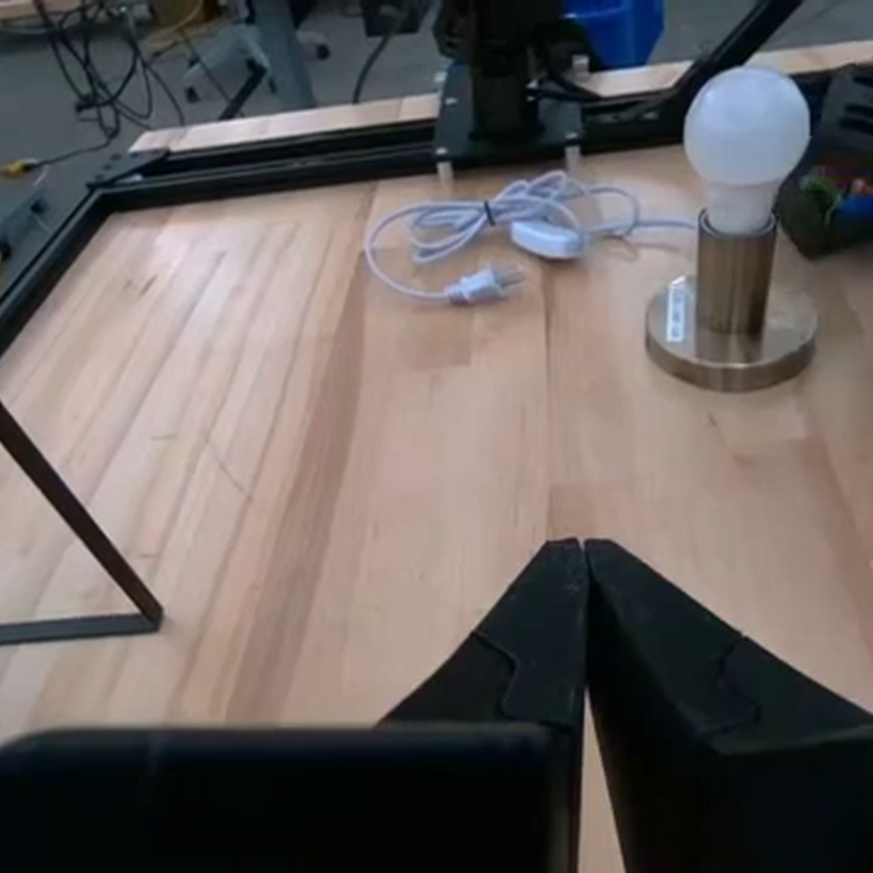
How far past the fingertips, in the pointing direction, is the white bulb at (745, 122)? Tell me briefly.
That'd be 29.4 centimetres.
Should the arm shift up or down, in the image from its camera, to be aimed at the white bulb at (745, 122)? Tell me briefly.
Up, in the image.
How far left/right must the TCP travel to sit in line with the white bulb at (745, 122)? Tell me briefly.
Close to 9.6 centimetres to the right.
